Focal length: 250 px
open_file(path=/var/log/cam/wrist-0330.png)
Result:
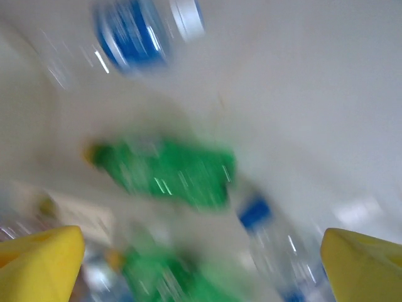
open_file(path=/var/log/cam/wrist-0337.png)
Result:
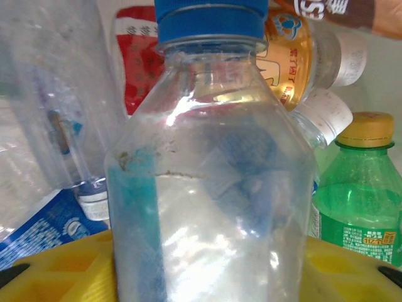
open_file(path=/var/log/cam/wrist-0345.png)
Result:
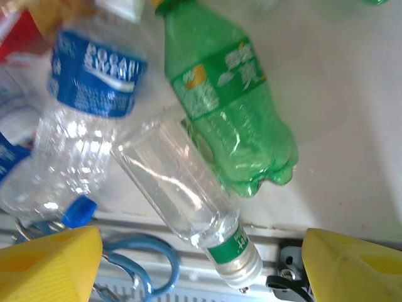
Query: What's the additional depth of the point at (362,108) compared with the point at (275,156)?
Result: 29 millimeters
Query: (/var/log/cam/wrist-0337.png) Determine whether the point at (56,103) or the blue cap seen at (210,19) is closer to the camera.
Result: The blue cap seen at (210,19)
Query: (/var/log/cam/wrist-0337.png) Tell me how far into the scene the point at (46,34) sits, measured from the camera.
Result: 111 millimeters
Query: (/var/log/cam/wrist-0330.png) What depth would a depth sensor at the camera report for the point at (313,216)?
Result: 243 millimeters
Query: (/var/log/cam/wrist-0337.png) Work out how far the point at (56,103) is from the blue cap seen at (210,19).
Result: 97 millimeters
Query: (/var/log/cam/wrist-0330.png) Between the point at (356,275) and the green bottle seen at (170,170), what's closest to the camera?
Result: The point at (356,275)
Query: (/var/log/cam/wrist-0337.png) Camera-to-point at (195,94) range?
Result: 62 millimeters
